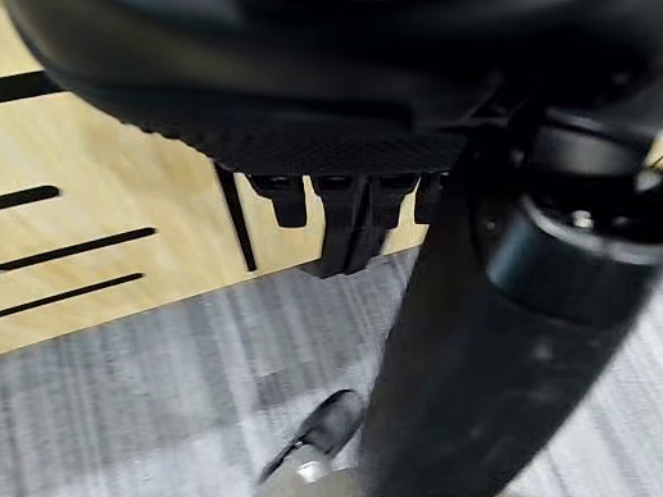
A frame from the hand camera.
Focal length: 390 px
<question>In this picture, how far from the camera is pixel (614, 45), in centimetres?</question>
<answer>4.4 cm</answer>
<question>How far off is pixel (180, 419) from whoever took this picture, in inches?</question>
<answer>24.1 in</answer>
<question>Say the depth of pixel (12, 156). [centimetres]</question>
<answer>26.0 cm</answer>
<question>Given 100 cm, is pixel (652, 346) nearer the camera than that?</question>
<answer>yes</answer>
